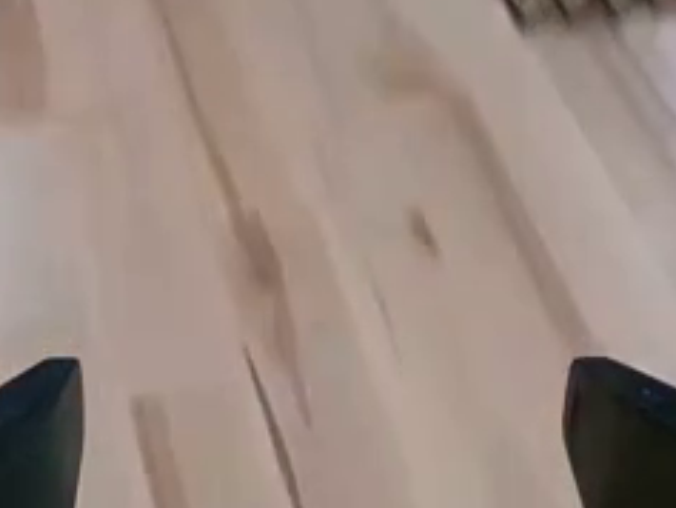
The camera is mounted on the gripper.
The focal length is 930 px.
The range from the camera to pixel (272,201) is 36.7 cm.
Seen from the camera, pixel (323,124) lies at a depth of 39.4 cm.
Relative to the camera, pixel (86,255) sits at a depth of 33.7 cm.
